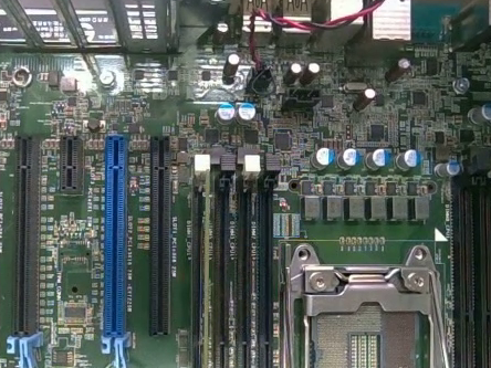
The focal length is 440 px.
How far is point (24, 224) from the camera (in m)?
0.204
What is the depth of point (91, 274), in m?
0.204
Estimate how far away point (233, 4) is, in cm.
19.4
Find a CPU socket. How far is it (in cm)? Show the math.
Pixel: (367, 350)
Opposite edges: (282, 354), (448, 354)
Span in the image = 448 − 282 = 166 px
Actual span ≈ 7.9 cm
Depth = focal length × actual span ÷ span in the image = 440 × 7.9 ÷ 166 = 20.9 cm
